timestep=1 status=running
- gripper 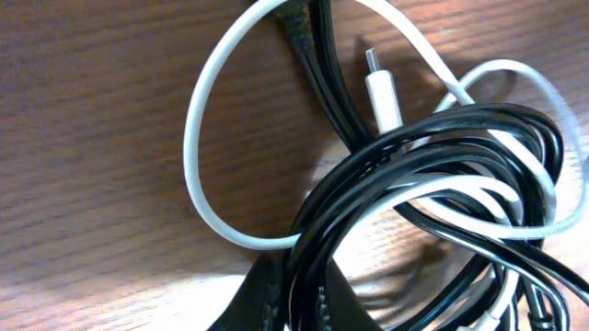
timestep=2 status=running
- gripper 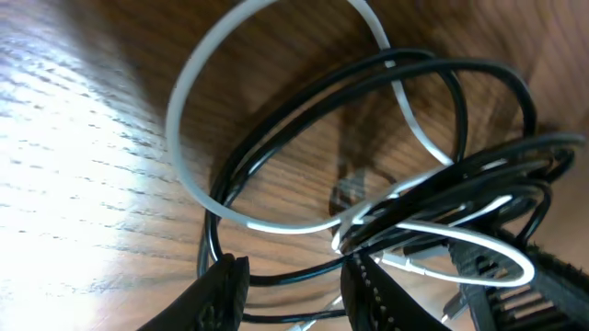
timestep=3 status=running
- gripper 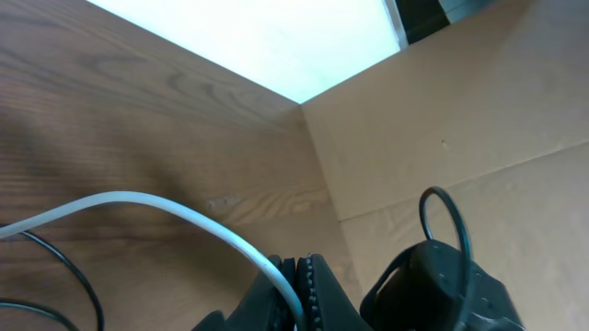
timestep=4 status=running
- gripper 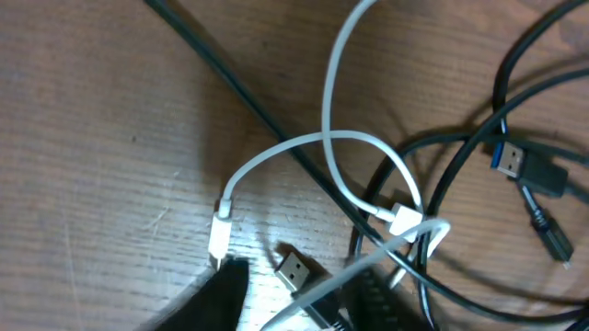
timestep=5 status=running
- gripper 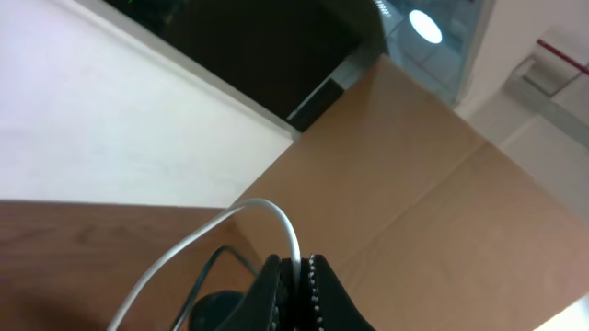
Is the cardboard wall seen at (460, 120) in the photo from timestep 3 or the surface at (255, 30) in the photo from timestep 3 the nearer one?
The surface at (255, 30) in the photo from timestep 3
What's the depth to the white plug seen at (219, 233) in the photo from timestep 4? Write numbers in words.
Thirteen centimetres
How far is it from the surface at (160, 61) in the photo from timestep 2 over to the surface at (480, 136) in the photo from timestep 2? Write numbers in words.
Fifteen centimetres
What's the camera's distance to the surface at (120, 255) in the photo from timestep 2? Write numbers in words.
Eleven centimetres
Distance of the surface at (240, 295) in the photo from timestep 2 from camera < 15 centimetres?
Yes
